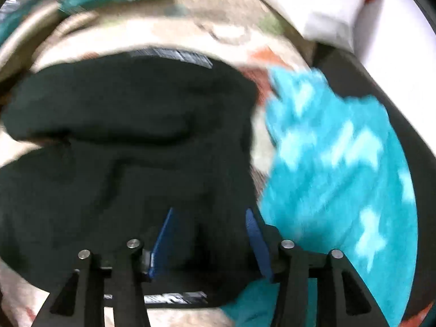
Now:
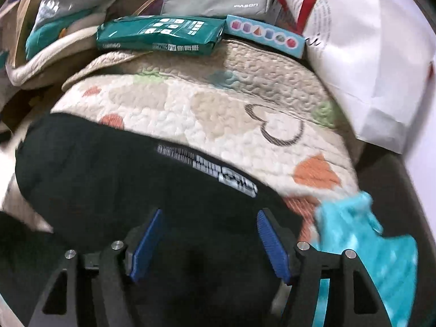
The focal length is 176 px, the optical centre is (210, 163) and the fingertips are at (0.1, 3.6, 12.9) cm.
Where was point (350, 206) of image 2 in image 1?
[304, 77]
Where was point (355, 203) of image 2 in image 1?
[309, 77]
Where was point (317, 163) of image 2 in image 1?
[266, 53]
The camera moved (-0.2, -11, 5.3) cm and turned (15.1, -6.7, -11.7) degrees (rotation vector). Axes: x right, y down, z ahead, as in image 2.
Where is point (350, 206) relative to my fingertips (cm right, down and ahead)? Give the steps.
Same point in image 1: (304, 77)
Lens distortion: too large to triangulate
Estimated depth ~ 18.5 cm
Right of the camera ~ 20.0 cm
Down from the camera ~ 6.0 cm
From the fingertips = (right, down, depth) - fingertips = (20.0, 6.0, 18.5) - (0.1, 3.6, 12.9) = (19.9, 2.4, 5.6) cm
Between the fingers? no
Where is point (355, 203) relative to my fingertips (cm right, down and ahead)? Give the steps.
Same point in image 1: (309, 77)
Lens distortion: too large to triangulate
Estimated depth ~ 18.8 cm
Right of the camera ~ 21.6 cm
Down from the camera ~ 5.9 cm
From the fingertips = (right, down, depth) - fingertips = (21.6, 5.9, 18.8) - (0.1, 3.6, 12.9) = (21.5, 2.3, 5.9) cm
Between the fingers? no
